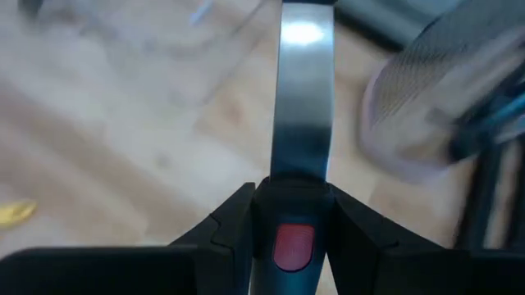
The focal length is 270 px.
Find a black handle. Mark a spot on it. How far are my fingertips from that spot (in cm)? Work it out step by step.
Where the fingertips would meet: pixel (288, 193), depth: about 10.9 cm
Black handle: pixel (292, 204), depth: about 7.9 cm
Forward = object depth - fingertip depth = 7.9 - 10.9 = -3.0 cm
Right of the fingertips: about -0.2 cm
Down from the fingertips: about -0.2 cm
Distance = sqrt(forward^2 + right^2 + down^2) = sqrt((-3.0)^2 + (-0.2)^2 + (-0.2)^2) = 3.0 cm
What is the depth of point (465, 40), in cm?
22.7
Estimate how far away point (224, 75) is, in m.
0.337
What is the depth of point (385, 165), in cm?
31.8
